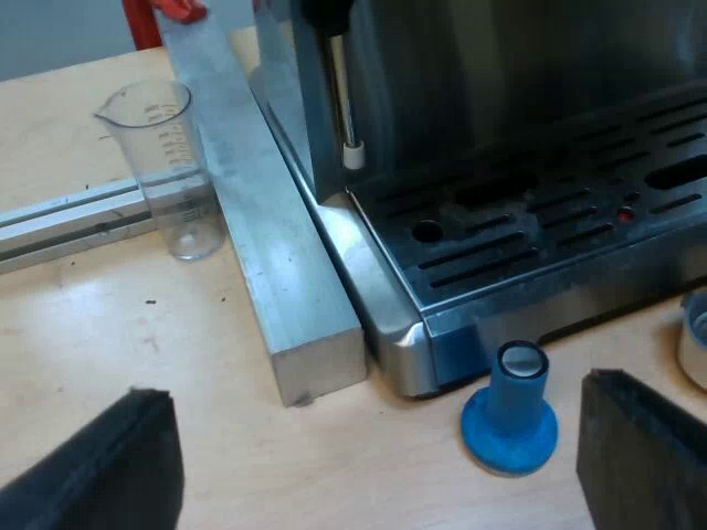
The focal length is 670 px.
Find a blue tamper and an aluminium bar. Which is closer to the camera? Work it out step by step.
Blue tamper: at (510, 414), depth ≈ 32.8 cm
Aluminium bar: at (265, 243), depth ≈ 40.6 cm
Comparison: 32.8 < 40.6
Answer: blue tamper
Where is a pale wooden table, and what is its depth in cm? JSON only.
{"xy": [133, 320], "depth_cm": 43.9}
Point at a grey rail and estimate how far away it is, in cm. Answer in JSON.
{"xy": [66, 216], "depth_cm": 46.9}
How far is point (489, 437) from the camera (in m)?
0.345
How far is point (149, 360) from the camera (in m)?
0.416
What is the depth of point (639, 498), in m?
0.098
